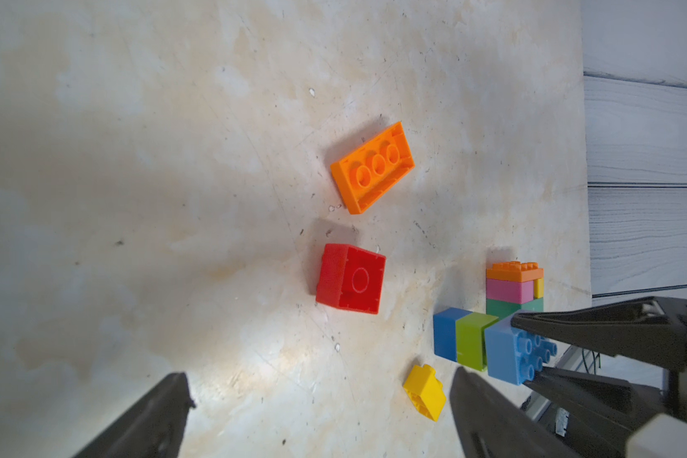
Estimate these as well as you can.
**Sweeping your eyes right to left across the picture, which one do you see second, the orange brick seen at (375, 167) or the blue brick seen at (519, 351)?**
the orange brick

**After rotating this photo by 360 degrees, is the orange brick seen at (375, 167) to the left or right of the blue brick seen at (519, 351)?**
left

